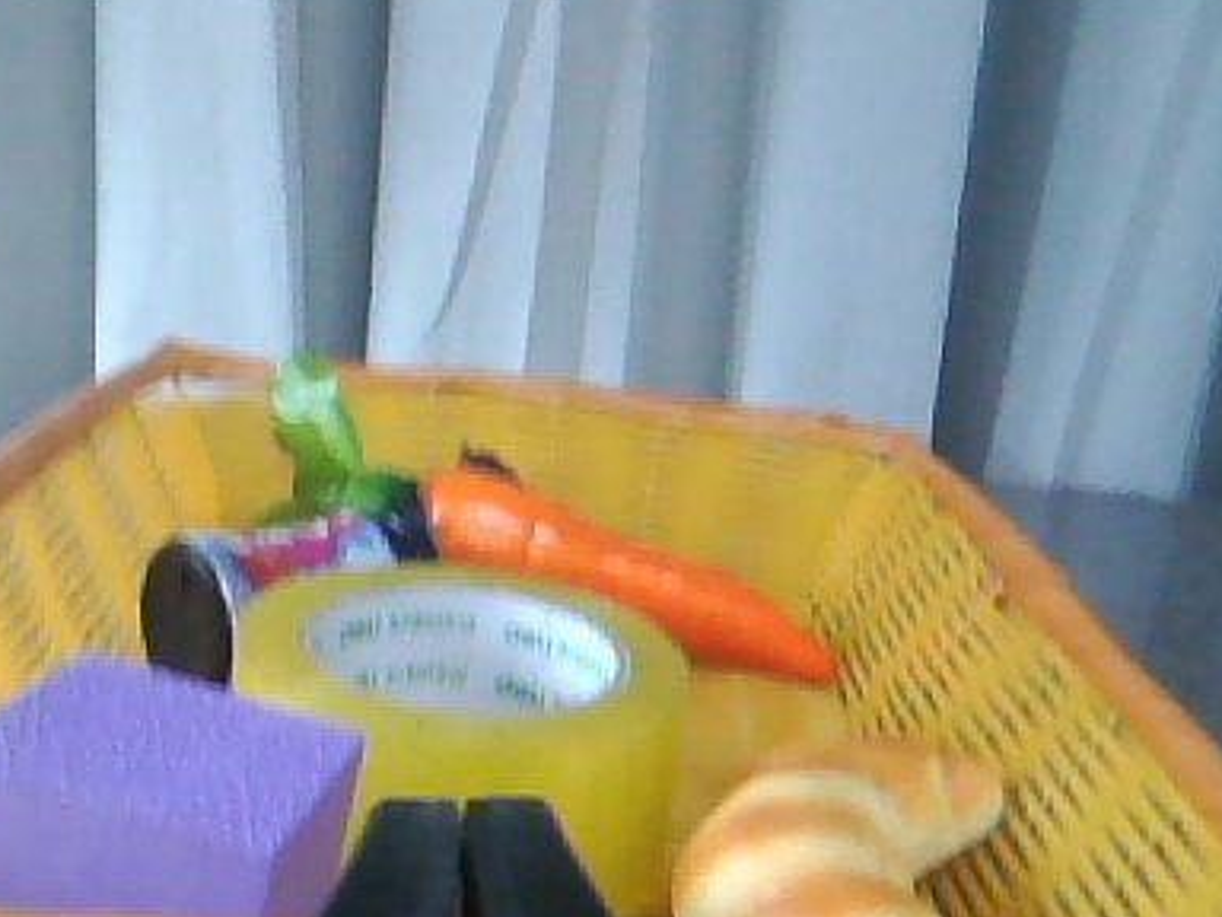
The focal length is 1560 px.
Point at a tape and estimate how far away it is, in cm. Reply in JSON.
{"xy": [485, 679], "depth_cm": 41.3}
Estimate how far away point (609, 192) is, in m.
0.74
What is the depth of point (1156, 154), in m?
0.70
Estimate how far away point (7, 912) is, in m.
0.23
